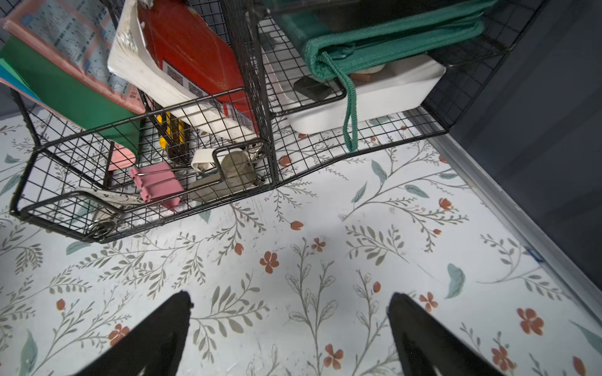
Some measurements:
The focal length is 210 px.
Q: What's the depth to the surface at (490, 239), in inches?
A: 7.5
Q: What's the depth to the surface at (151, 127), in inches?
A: 10.9
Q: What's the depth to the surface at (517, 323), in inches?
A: 6.3
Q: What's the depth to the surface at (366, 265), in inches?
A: 7.3
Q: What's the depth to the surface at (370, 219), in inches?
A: 8.1
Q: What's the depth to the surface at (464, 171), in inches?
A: 9.1
